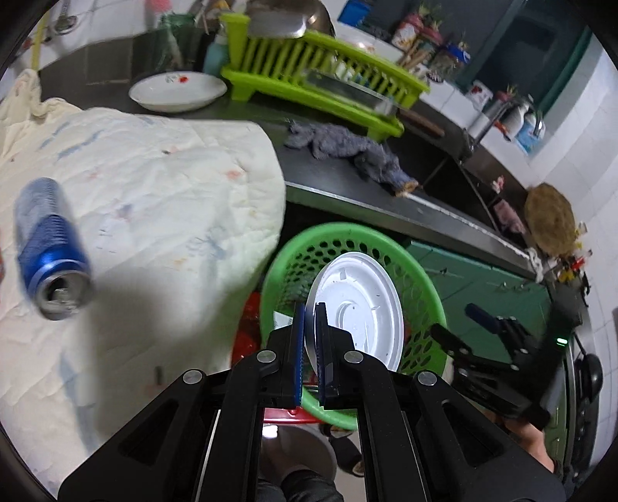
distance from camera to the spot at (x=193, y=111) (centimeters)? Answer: From where the picture was taken, the spot at (x=193, y=111) is about 31.8 cm away.
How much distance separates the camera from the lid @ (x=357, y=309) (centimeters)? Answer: Seen from the camera, the lid @ (x=357, y=309) lies at a depth of 14.4 cm.
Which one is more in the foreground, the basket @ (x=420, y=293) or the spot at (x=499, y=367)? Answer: Of the basket @ (x=420, y=293) and the spot at (x=499, y=367), the one in front from the camera's view is the spot at (x=499, y=367).
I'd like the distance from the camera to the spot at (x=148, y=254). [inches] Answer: From where the picture was taken, the spot at (x=148, y=254) is about 6.6 in away.
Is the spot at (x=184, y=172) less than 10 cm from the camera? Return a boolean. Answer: False
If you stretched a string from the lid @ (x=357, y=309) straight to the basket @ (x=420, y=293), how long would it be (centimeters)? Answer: The distance from the lid @ (x=357, y=309) to the basket @ (x=420, y=293) is 24.5 cm.
